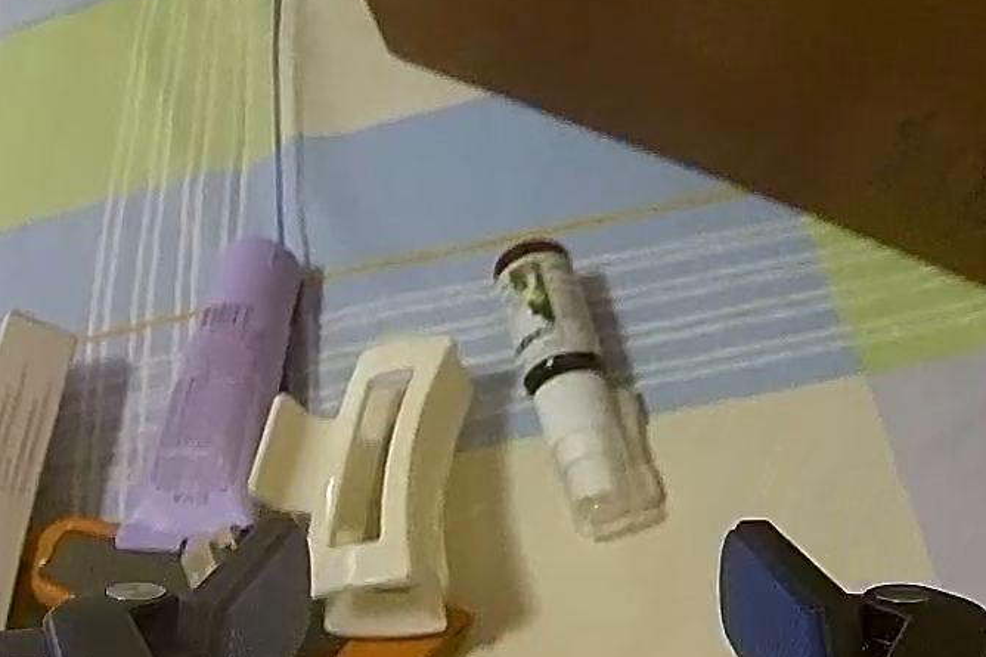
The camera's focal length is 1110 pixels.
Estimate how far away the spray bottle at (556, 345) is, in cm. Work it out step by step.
Actual span: about 8.9 cm
Edge pixels: (518, 244), (628, 531)
Apparent span = sqrt((628 - 518)^2 + (531 - 244)^2) = 307 px
Depth = focal length * actual span / apparent span = 1110 * 8.9 / 307 = 32.2 cm
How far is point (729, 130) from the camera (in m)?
0.329
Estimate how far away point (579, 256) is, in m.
0.352
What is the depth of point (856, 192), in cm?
31.1
